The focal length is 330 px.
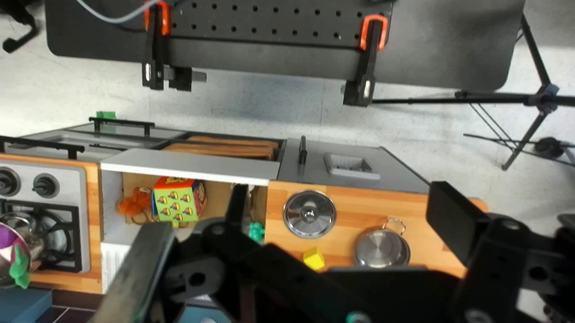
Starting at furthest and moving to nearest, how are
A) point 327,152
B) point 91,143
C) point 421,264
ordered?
1. point 327,152
2. point 91,143
3. point 421,264

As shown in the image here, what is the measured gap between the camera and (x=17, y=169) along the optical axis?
1.997 feet

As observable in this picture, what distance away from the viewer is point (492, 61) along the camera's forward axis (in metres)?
0.414

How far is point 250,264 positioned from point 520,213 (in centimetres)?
143.5

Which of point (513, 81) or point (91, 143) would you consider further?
point (513, 81)

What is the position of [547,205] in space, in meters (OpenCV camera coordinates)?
(0.952, 0.158, 1.208)

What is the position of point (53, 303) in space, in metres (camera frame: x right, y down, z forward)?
(-0.450, 0.271, 0.633)

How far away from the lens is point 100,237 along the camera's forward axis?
25.12 inches

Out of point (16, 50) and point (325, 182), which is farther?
point (16, 50)

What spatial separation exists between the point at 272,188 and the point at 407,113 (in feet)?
2.481

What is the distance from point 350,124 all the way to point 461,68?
75.4 centimetres

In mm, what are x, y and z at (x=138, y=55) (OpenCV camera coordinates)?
(-200, -143, 441)

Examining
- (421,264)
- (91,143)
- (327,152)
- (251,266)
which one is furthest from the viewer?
(327,152)

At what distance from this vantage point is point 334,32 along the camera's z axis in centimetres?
41.0

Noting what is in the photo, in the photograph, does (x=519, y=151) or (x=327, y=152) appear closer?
(x=327, y=152)

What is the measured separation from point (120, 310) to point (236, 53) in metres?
0.395

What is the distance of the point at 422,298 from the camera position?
0.086 meters

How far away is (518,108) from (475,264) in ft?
4.334

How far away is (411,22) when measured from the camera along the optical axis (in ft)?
1.350

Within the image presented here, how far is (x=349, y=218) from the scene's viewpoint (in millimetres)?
595

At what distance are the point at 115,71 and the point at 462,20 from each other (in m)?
1.137

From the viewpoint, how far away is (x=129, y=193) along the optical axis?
2.296 feet

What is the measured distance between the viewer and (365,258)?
59.8cm
